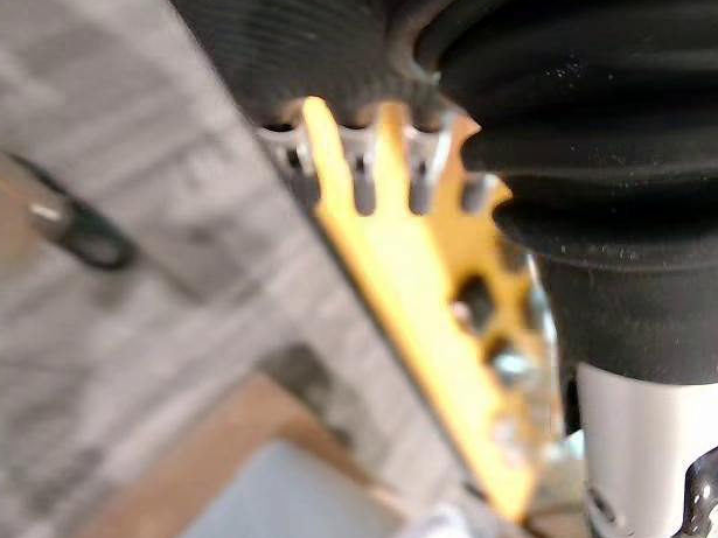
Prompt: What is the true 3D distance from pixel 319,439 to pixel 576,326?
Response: 50.1 centimeters

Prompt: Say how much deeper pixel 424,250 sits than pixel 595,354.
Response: 52.5 centimeters

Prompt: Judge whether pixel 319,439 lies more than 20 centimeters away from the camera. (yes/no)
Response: yes

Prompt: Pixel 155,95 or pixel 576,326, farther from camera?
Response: pixel 155,95

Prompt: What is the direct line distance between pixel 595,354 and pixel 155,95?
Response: 60.1 centimeters

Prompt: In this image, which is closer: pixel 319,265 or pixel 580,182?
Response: pixel 580,182

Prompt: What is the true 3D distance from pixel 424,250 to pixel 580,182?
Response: 54.6 centimeters

